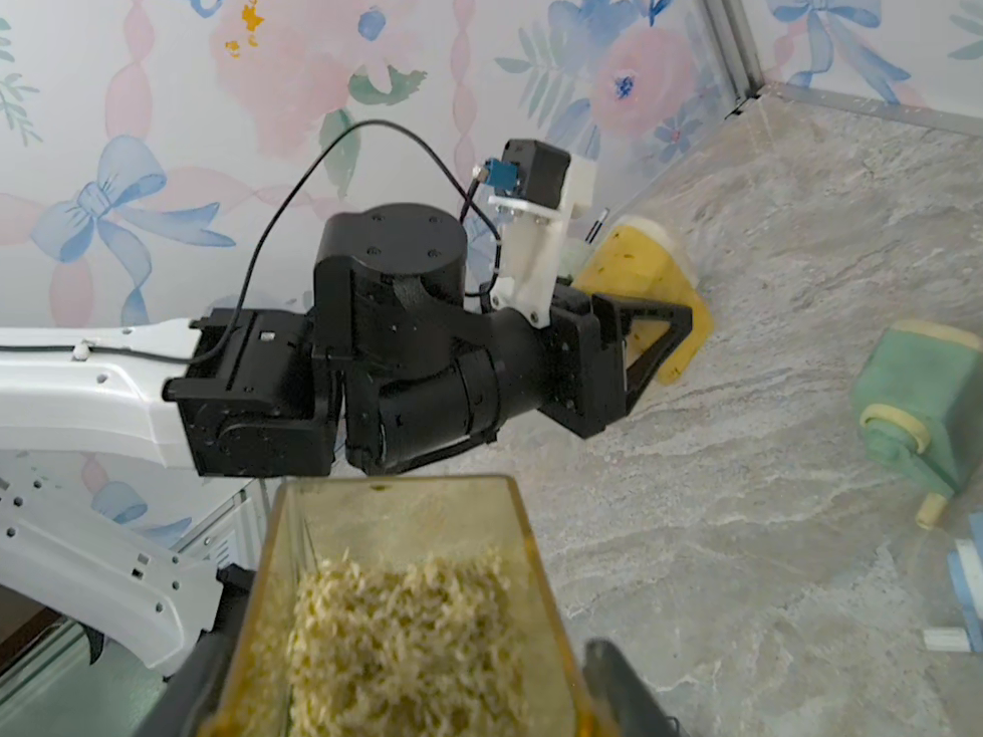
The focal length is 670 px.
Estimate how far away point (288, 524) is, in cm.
10.3
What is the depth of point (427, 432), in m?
0.341
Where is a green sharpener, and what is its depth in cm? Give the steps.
Position in the image: (923, 388)
Opposite edges: (890, 467), (968, 333)
Size in pixels = √((968 − 890)² + (467 − 333)²) = 155 px
Actual size ≈ 8.7 cm
Depth = focal length × actual size ÷ size in pixels = 670 × 8.7 ÷ 155 = 37.6 cm
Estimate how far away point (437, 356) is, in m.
0.331
